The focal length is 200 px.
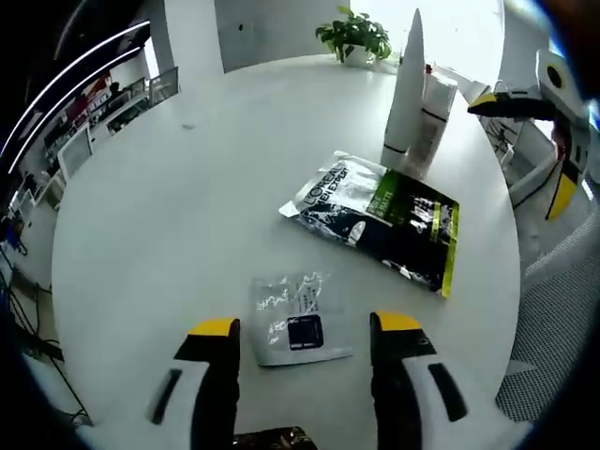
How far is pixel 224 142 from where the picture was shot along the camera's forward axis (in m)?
0.257

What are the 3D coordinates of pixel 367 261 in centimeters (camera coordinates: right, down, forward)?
(4.8, 2.7, 14.4)

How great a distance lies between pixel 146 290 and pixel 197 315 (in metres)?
0.064

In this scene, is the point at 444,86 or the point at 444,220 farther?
the point at 444,220

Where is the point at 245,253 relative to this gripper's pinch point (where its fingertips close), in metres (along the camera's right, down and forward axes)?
(-0.044, -0.028, 0.027)

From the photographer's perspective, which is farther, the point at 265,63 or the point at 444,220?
the point at 265,63

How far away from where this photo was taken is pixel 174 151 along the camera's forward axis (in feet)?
0.860

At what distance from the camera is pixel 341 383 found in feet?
0.306

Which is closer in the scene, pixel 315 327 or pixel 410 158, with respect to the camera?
pixel 315 327

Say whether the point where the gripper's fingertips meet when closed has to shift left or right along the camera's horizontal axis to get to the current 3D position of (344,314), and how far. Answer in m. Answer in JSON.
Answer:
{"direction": "right", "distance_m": 0.030}

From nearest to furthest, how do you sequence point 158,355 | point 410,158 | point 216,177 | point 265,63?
point 158,355, point 410,158, point 216,177, point 265,63

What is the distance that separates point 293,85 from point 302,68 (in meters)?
0.330

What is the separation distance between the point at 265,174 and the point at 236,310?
0.140 meters

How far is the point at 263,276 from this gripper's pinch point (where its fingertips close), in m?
0.034

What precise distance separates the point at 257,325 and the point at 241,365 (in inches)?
1.23

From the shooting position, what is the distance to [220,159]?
23.1 cm

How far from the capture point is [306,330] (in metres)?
0.116

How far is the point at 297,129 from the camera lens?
0.873 feet

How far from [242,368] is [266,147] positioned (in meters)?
0.239

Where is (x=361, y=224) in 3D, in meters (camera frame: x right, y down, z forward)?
(0.048, -0.001, 0.160)

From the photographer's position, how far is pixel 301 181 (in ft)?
0.648

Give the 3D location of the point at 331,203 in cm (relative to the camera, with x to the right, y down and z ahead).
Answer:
(2.5, -1.9, 17.4)

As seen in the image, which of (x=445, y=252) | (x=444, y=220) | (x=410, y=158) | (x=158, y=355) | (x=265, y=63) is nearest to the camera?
(x=158, y=355)

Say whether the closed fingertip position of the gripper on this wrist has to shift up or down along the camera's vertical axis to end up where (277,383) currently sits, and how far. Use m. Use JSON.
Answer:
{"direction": "down", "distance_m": 0.050}

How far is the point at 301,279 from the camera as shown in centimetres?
13.8

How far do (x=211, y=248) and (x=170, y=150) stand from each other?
0.789ft

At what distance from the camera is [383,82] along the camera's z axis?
50.1 cm
